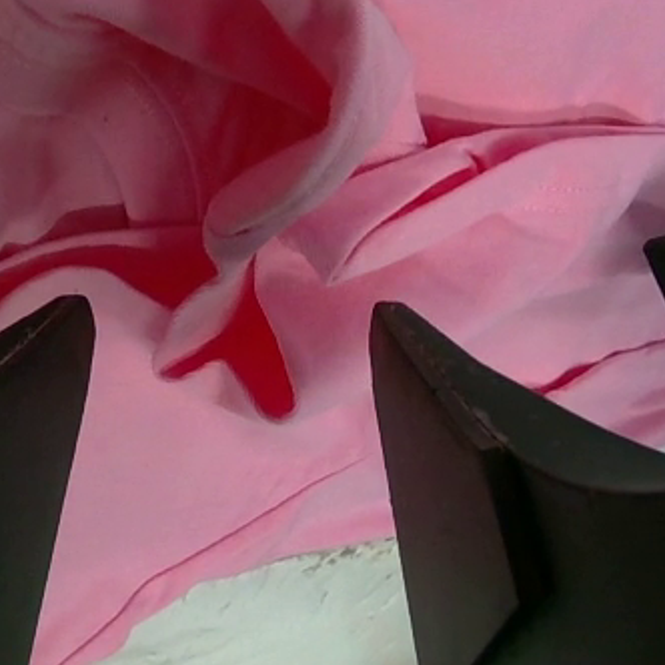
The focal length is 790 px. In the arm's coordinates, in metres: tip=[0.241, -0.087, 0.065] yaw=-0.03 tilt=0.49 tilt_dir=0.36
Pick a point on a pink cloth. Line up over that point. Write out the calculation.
Pink cloth: at (253, 121)
Going straight down, the gripper lands at: (144, 175)
Error right in the picture ≈ 0.025 m
Error up in the picture ≈ 0.012 m
Picture right, in the arm's axes = (cos(yaw), sin(yaw)) = (cos(-0.03), sin(-0.03)) = (1.000, -0.030)
Picture up, in the arm's axes = (-sin(yaw), cos(yaw)) = (0.030, 1.000)
Move = error right × picture right + error up × picture up = 0.025 × (1.000, -0.030) + 0.012 × (0.030, 1.000) = (0.025, 0.011) m
New position = tip + move = (0.241, -0.087) + (0.025, 0.011) = (0.266, -0.076) m
Distance to move = √(0.025² + 0.011²) = 0.027 m
Lined up before the move (within 0.02 m)? 0.027 ≥ 0.02, so no
